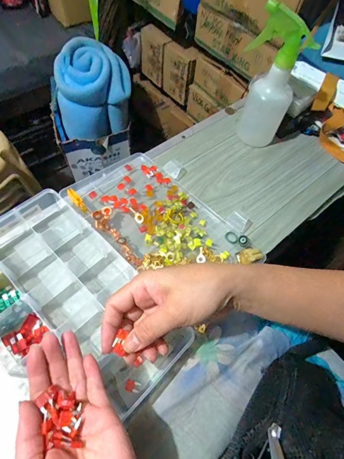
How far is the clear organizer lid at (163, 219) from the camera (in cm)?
42.6
